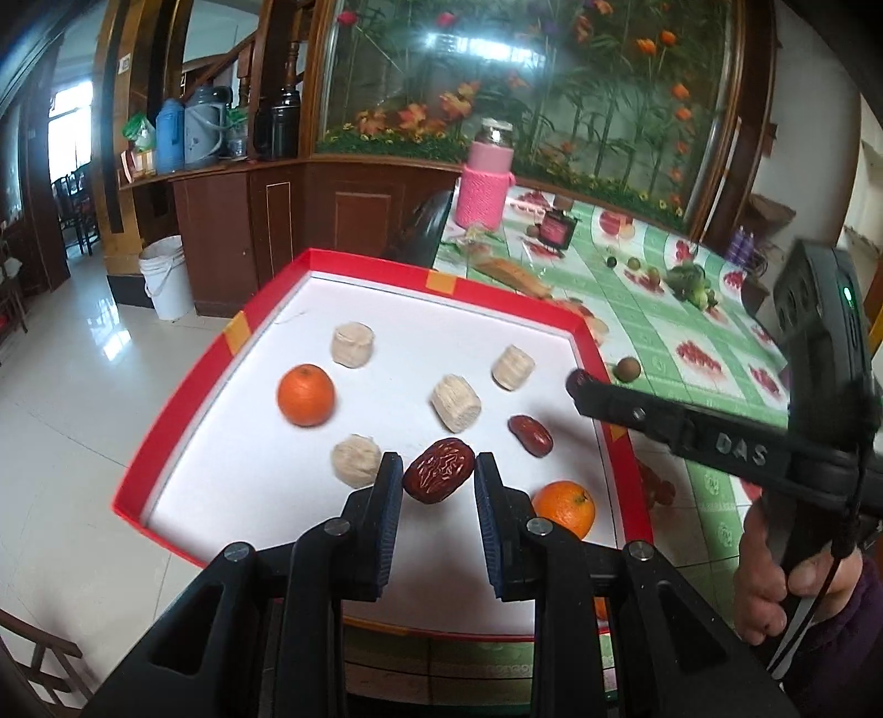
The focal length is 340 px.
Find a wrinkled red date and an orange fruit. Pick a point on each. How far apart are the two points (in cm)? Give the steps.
Wrinkled red date: pixel (446, 464), depth ≈ 11.7 cm
Orange fruit: pixel (304, 395), depth ≈ 16.2 cm
Offset in the image plane ≈ 7.3 cm
Depth offset = 16.2 − 11.7 = 4.5 cm
Straight-line distance = √(offset in the image plane² + depth offset²) = √(7.3² + 4.5²) = 8.6 cm
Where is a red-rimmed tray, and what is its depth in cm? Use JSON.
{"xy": [222, 469], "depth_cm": 14.6}
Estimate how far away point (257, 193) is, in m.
1.060
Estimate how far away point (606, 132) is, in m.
1.041
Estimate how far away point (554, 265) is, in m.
0.462
